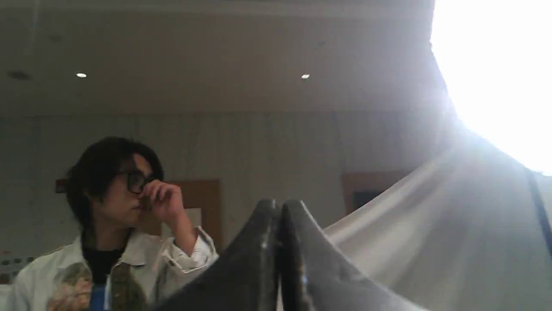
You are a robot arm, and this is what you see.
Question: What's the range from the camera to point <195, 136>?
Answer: Approximately 299.4 cm.

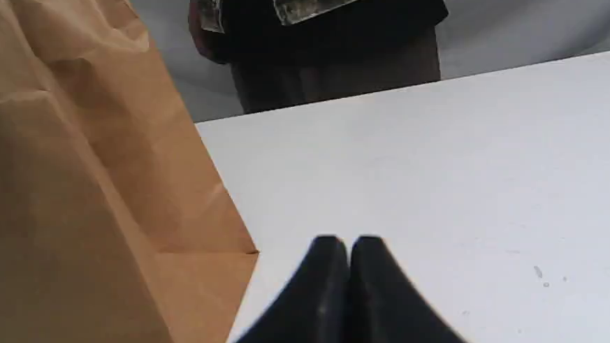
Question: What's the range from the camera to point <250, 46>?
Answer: Approximately 81.5 cm.

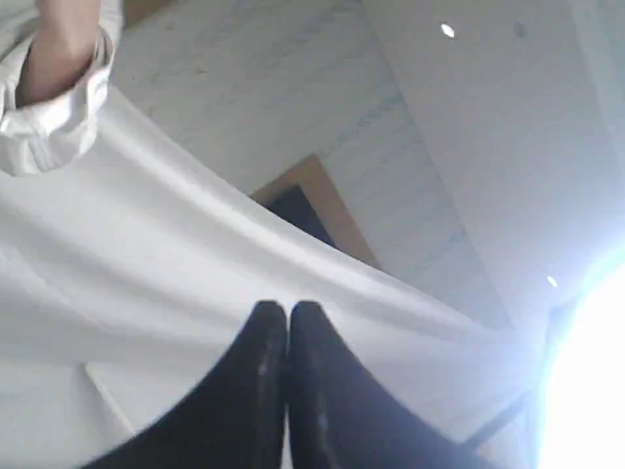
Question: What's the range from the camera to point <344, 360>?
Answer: Approximately 9.1 cm.

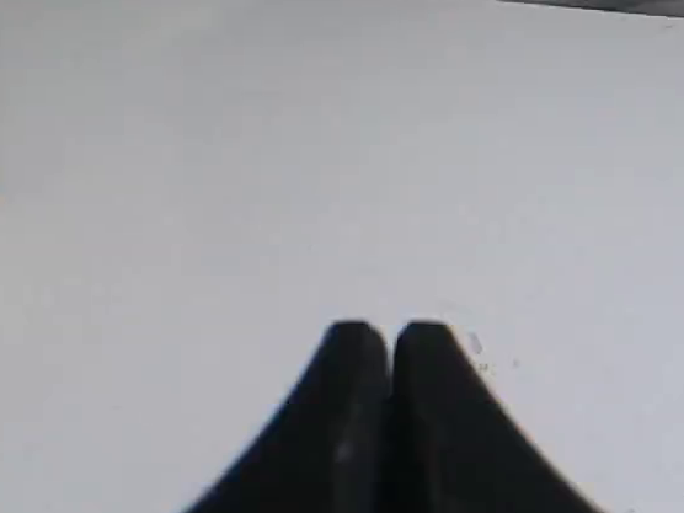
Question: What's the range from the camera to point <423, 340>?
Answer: Approximately 11.2 cm.

